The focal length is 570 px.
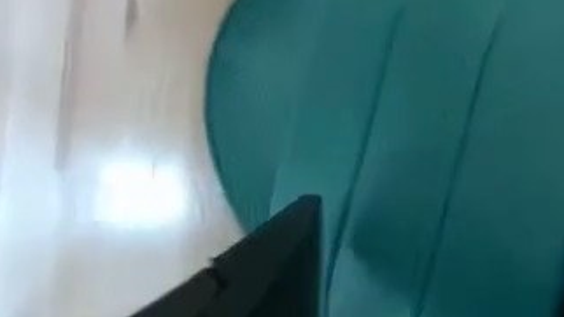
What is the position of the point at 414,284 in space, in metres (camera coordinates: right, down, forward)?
(0.022, 0.021, 0.093)

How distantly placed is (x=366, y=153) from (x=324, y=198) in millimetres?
13

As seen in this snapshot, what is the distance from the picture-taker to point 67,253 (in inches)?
11.29

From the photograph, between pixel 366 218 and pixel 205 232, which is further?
pixel 205 232

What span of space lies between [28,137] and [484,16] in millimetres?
286

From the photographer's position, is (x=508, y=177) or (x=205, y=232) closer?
(x=508, y=177)

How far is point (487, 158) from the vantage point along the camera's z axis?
0.279 ft

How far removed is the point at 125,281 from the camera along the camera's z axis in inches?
10.29

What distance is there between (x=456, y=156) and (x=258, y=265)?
0.120 ft

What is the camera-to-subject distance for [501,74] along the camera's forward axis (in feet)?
0.280

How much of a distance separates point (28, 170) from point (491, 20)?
11.15 inches

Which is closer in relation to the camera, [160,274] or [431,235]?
[431,235]

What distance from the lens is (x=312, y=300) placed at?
92 millimetres

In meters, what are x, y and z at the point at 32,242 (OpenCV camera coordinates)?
(-0.123, 0.041, 0.304)

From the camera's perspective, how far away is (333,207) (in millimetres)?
107

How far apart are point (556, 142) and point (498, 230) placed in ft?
0.051

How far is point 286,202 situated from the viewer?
0.388ft

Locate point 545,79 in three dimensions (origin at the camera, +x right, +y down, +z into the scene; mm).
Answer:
(40, -12, 81)

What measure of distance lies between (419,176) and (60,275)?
0.778 feet

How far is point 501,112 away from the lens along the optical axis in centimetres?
8.4

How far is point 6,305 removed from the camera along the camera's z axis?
12.12 inches
